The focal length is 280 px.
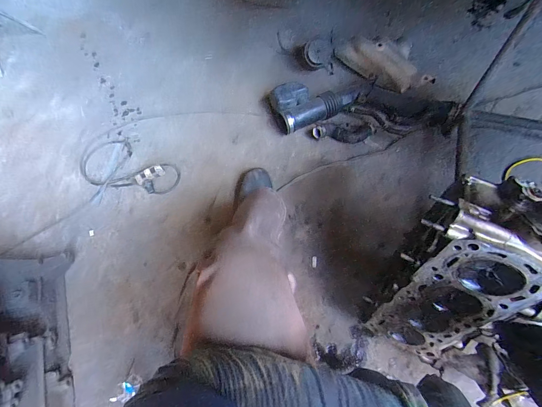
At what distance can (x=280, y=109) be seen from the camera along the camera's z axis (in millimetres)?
928

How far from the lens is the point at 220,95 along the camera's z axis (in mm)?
1082

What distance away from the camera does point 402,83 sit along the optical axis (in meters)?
1.004

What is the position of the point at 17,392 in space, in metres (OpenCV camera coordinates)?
(-0.525, 0.389, 0.574)

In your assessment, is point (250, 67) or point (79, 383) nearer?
point (79, 383)

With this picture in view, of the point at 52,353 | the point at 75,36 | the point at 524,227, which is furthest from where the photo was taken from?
the point at 75,36

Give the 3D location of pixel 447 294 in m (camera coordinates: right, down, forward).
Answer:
(0.286, 0.148, 0.449)

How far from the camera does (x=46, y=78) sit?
121.7cm

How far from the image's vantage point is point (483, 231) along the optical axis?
36.4cm

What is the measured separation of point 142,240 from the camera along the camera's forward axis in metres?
0.852

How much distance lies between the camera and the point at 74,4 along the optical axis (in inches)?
56.52

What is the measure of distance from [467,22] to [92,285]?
130.3 cm

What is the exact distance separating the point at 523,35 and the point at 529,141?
474mm

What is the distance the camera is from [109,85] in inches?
45.63

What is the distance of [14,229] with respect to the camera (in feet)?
2.975

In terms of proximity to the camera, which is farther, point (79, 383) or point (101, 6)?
point (101, 6)

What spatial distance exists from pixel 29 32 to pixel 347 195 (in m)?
1.698

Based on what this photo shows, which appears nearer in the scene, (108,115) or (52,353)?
(52,353)

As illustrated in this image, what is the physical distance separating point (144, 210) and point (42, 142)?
0.550m

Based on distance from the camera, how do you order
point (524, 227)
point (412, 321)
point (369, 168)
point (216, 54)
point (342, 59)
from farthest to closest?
point (216, 54) → point (342, 59) → point (369, 168) → point (412, 321) → point (524, 227)

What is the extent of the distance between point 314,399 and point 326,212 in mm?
653

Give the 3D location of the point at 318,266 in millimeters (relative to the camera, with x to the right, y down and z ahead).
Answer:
(133, 176, 777)

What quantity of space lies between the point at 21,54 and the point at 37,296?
1.213 m
